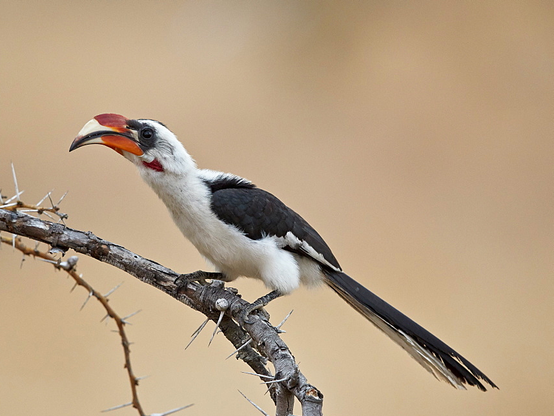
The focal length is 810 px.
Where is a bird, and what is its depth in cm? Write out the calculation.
Location: (257, 236)
Edge pixels: (86, 123), (483, 388)
Apparent span = sqrt((483 - 86)**2 + (388 - 123)**2) = 477 px
Actual span ~ 42.0 cm
Depth = focal length * actual span / apparent span = 810 * 42.0 / 477 = 71.3 cm
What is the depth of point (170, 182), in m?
0.72
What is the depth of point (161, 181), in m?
0.72
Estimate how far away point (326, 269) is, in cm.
75.2
